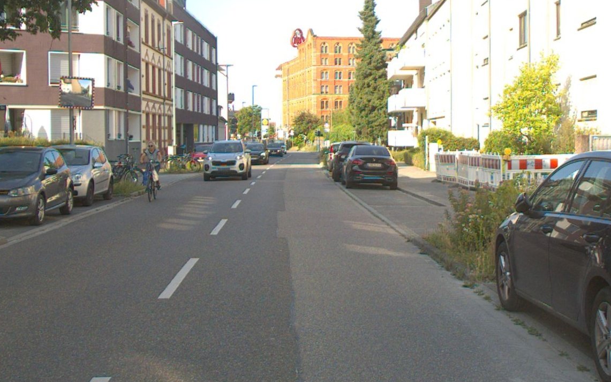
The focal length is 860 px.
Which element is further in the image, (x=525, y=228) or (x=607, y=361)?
(x=525, y=228)

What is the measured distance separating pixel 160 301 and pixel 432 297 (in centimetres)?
269

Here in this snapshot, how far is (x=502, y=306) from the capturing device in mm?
8201

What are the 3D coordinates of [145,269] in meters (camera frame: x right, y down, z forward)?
(-1.95, 0.91, 10.64)

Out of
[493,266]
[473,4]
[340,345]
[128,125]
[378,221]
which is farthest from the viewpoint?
[128,125]

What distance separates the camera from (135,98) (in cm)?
5838

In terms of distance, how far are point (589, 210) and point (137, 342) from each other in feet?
11.6

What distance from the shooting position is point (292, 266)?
10904 mm

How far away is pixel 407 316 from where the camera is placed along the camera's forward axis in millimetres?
7799

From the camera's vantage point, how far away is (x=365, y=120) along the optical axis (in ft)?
251

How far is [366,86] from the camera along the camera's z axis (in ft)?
254

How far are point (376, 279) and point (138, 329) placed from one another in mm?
3431

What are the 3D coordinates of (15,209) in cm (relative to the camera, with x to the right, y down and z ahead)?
(-536, 32, 1615)

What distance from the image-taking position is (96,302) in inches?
335

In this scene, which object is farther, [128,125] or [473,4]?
[128,125]

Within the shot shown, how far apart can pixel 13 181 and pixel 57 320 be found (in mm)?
9431

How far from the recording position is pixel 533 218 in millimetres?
7257

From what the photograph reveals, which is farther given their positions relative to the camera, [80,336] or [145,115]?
[145,115]

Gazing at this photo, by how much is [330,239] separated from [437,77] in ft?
136

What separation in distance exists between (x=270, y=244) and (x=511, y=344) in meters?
6.92

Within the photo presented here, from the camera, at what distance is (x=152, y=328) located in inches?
288

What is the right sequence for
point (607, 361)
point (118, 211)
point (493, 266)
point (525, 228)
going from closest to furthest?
point (607, 361) → point (525, 228) → point (493, 266) → point (118, 211)

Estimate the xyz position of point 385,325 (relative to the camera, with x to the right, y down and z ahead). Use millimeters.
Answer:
(684, 1085, 7391)
